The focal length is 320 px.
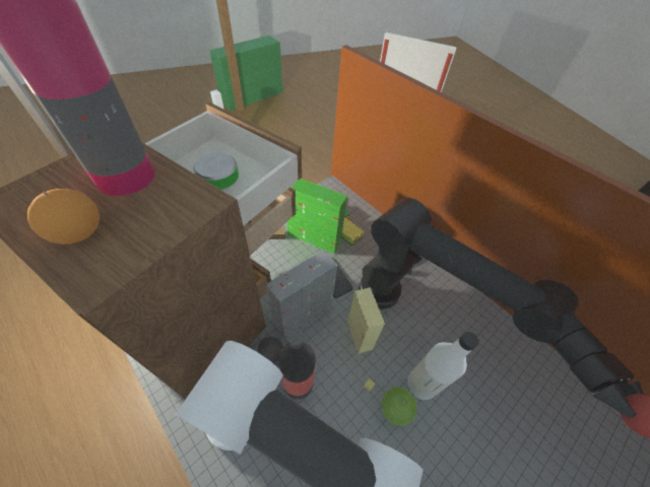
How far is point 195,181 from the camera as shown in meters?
0.53

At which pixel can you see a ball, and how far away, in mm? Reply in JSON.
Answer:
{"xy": [270, 348], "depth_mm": 790}

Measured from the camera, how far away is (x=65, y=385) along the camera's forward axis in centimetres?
141.2

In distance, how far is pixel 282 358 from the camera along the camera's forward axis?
0.64 meters

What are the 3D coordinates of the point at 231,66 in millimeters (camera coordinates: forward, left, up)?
(2536, 744, 1403)

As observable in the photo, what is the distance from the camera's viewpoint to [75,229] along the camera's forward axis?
1.330ft

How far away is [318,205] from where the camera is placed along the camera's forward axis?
92.0 cm

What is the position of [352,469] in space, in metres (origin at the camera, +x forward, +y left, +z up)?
(0.404, -0.035, -0.285)

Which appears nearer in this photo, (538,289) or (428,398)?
(538,289)

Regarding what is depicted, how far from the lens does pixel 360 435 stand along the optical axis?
0.74 metres

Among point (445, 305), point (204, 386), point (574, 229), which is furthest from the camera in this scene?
point (445, 305)

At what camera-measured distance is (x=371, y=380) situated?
0.80 meters

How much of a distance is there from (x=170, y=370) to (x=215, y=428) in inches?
11.14

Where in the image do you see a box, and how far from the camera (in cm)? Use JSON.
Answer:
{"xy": [318, 215], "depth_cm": 95.3}

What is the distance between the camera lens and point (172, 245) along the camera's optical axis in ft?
1.46

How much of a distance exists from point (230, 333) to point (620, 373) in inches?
29.99

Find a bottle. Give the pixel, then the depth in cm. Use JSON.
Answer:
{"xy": [441, 366], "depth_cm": 64.8}

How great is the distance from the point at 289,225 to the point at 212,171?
1.472 feet

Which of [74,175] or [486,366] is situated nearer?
[74,175]

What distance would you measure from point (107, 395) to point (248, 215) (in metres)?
1.34
